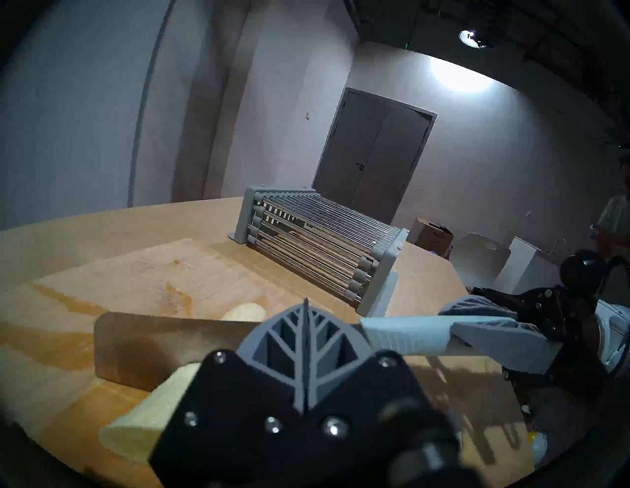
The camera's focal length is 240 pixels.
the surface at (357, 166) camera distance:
4.015 m
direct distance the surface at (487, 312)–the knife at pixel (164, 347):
0.203 m
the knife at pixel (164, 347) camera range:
0.118 m
